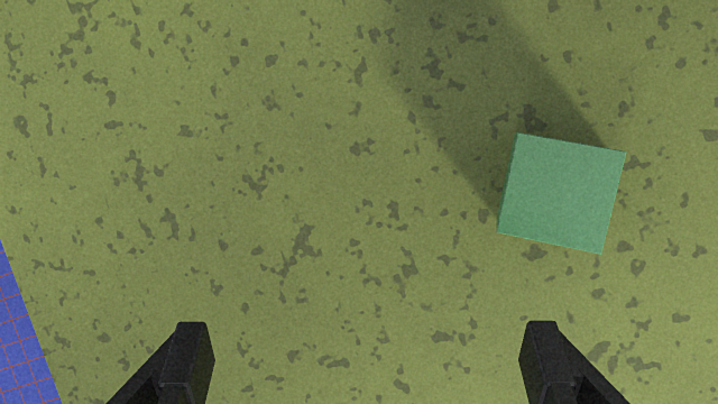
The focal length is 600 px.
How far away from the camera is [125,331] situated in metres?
0.257

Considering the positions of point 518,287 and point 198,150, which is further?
point 198,150

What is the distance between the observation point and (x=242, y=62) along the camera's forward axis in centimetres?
23.1

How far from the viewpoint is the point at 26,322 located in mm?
1061

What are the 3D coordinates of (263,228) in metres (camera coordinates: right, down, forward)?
(-0.038, 0.010, 0.237)

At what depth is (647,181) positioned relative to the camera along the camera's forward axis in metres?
0.203

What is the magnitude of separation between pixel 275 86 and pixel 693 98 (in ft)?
0.481

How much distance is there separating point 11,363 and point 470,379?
1.108 metres

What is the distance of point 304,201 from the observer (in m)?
0.232

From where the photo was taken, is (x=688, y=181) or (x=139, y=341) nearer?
(x=688, y=181)

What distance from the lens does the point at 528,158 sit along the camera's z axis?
181 mm

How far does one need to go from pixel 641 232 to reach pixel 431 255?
2.87 inches

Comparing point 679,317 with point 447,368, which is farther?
point 447,368

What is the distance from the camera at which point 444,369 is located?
8.92 inches

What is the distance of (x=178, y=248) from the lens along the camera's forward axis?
0.808 ft

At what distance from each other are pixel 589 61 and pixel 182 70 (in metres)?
0.152

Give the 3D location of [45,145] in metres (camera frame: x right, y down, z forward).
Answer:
(-0.134, -0.024, 0.255)
